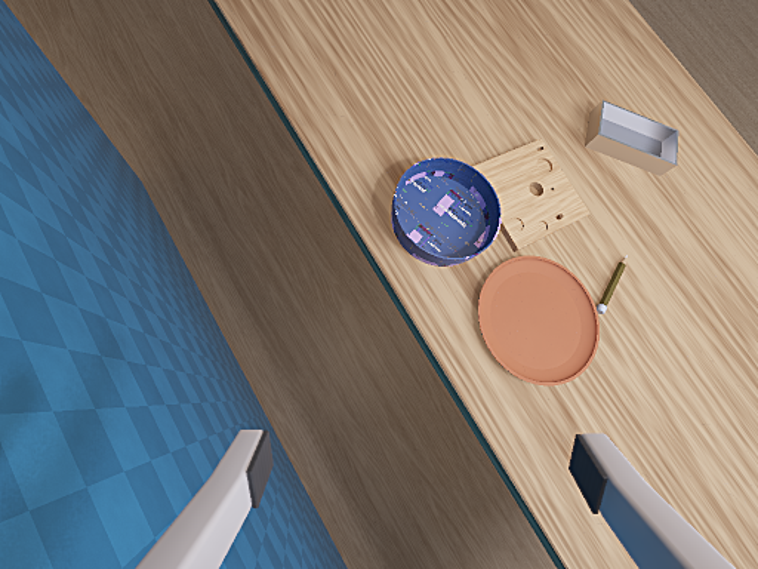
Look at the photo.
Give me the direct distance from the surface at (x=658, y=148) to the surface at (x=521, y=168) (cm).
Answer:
24.8 cm.
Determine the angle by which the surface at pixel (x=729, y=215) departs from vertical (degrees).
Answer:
90 deg.
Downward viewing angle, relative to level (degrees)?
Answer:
71 deg.
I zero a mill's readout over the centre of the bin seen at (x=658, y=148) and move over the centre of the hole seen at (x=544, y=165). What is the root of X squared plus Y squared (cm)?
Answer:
16.0 cm.
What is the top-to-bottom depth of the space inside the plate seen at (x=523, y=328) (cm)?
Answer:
0.9 cm.
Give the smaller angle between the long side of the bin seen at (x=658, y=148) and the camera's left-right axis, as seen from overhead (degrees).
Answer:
16 deg.
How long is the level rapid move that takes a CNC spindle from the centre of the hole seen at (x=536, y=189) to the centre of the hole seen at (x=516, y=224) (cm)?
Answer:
6.4 cm.
